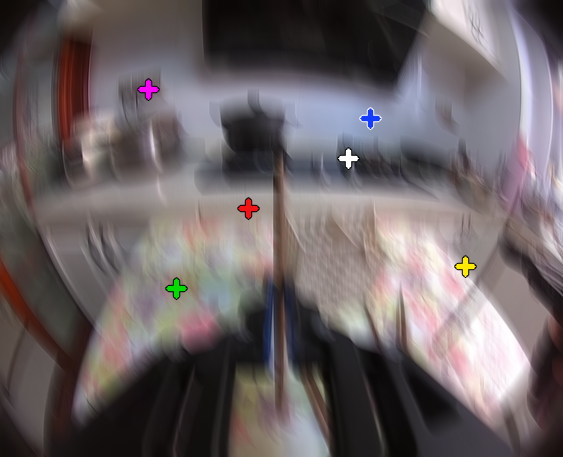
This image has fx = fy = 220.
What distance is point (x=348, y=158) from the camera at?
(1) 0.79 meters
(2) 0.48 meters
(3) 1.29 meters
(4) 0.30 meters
(1) 0.79 meters
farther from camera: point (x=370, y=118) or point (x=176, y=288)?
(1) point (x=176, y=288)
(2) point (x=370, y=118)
(2) point (x=370, y=118)
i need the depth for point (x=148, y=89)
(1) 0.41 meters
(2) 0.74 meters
(2) 0.74 meters
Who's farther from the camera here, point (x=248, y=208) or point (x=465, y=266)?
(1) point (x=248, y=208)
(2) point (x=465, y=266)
(2) point (x=465, y=266)
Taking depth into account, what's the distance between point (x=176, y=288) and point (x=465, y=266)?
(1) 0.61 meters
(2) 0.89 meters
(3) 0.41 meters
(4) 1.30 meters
(4) 1.30 meters
